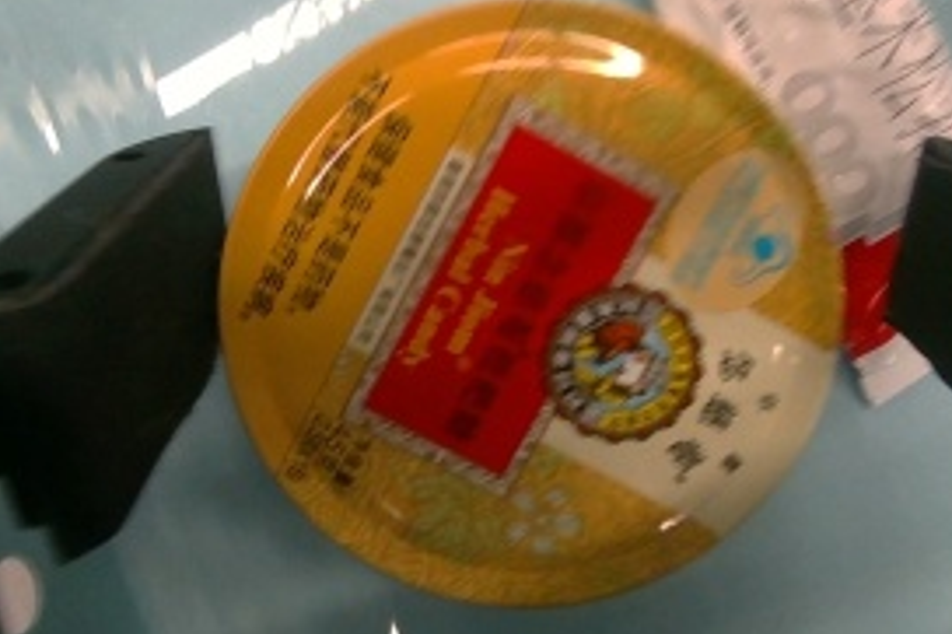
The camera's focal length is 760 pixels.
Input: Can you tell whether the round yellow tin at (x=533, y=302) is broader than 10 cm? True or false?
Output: False
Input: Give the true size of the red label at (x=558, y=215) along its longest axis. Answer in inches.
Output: Approx. 1.3 in
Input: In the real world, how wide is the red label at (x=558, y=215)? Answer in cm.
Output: Approx. 1.3 cm
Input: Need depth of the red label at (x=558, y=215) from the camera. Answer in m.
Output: Approx. 0.076 m
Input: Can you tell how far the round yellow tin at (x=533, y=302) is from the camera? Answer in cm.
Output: Approx. 7.6 cm
